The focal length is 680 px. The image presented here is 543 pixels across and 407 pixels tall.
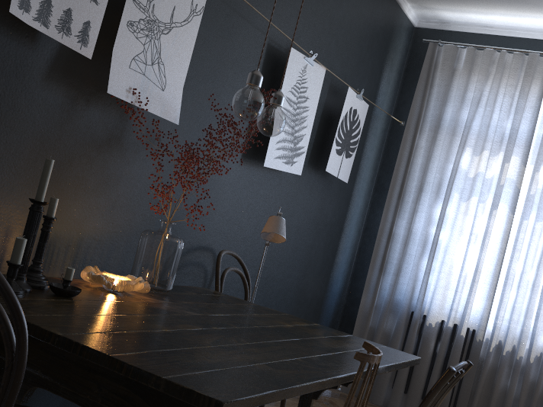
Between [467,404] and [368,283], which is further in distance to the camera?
[368,283]

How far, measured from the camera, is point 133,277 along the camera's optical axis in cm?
259

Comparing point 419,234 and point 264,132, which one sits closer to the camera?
point 264,132

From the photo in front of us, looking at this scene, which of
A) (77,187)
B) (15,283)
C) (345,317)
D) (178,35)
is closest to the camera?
(15,283)

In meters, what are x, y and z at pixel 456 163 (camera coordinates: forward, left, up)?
(4.96, -1.37, 0.30)

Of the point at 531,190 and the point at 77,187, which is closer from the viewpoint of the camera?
the point at 77,187

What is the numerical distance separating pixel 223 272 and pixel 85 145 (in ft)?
3.53

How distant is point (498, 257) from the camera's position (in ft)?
15.5

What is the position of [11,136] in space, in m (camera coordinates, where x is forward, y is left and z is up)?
(2.34, 0.88, 0.23)

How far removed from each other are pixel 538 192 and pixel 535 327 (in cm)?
94

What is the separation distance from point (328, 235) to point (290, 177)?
841 mm

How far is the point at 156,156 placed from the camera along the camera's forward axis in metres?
2.78

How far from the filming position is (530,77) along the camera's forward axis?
480 cm

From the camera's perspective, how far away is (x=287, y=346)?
2.26 m

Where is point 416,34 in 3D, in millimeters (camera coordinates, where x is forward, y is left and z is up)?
(5458, -1169, 1365)

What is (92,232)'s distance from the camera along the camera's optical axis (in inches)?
109

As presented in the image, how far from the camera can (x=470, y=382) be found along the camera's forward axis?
4.68 m

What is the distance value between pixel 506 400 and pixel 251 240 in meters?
2.15

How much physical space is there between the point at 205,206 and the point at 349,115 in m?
1.46

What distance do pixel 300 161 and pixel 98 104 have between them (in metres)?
1.62

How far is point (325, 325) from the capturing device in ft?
17.0

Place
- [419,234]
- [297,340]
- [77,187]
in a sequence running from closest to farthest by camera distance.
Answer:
1. [297,340]
2. [77,187]
3. [419,234]

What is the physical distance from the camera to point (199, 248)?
11.4ft
